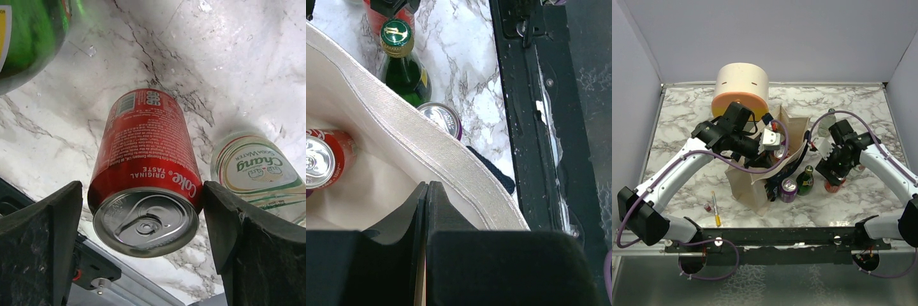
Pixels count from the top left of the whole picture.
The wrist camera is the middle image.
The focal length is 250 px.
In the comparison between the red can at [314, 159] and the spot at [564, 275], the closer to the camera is the spot at [564, 275].
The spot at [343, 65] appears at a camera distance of 13.9 cm.
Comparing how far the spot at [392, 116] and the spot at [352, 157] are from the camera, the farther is the spot at [352, 157].
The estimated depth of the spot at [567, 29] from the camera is 43.7 cm.
